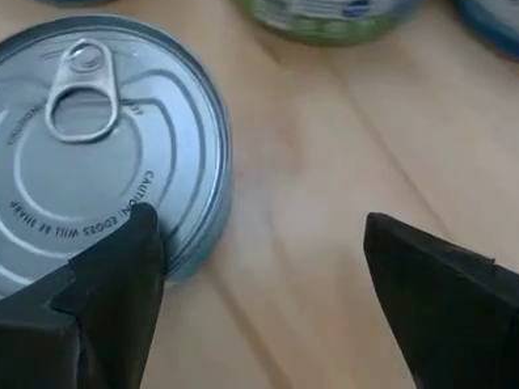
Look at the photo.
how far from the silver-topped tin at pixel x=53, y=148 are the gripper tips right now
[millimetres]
60 millimetres in a straight line.
